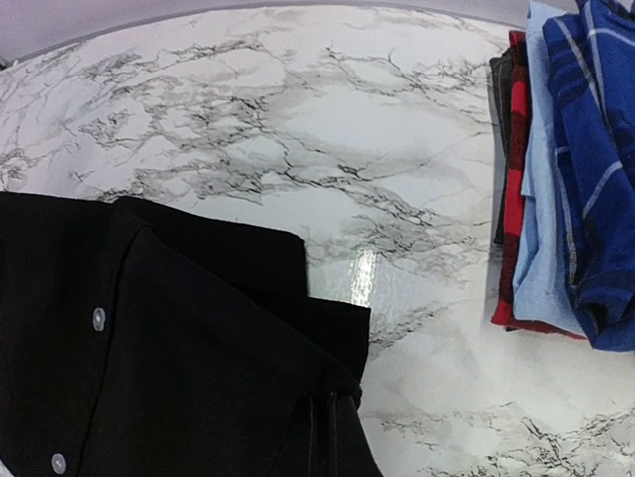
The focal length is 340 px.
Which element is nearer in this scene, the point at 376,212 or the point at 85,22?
the point at 376,212

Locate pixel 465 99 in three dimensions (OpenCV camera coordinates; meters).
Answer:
(0.119, -0.103, 0.227)

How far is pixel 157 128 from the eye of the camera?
0.854 ft

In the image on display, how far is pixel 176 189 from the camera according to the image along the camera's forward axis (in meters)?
0.236

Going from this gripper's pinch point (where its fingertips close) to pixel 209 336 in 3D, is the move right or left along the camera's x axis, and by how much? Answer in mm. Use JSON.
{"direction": "left", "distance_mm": 46}

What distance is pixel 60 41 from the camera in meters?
0.372

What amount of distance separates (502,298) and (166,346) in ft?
0.554

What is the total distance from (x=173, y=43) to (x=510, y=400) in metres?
0.420

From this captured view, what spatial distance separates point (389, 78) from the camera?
9.55 inches

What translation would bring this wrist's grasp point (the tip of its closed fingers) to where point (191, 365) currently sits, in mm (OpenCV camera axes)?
(-56, 8, 52)

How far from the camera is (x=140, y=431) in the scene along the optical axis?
134 mm

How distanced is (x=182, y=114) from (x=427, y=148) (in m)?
0.195

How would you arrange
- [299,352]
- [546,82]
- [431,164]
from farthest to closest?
[431,164] → [546,82] → [299,352]

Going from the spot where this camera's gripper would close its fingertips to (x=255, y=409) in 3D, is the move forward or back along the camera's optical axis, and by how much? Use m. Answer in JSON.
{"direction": "forward", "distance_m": 0.038}

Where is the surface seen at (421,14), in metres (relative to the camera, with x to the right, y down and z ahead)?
(0.106, -0.210, 0.266)

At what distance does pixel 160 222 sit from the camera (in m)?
0.199

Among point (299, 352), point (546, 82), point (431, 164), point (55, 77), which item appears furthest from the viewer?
point (55, 77)

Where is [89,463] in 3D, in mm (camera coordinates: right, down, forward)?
(-112, 115, 122)

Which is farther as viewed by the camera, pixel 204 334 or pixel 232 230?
pixel 232 230

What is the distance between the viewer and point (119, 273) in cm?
16.0

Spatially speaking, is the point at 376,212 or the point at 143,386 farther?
the point at 376,212

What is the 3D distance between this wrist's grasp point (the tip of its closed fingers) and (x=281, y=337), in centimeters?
4.3

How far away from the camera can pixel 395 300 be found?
0.189m

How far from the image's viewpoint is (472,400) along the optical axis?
6.42 inches

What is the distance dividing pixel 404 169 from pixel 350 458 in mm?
186

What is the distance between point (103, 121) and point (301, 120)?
199mm
